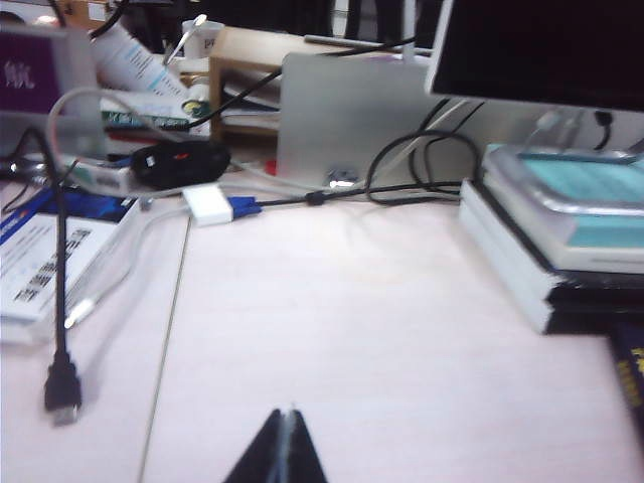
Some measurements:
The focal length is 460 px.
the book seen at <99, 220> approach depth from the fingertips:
32 centimetres
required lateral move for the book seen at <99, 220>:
left
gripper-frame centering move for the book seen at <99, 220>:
left by 21 centimetres / down by 11 centimetres
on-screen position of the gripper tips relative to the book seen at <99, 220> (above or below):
below
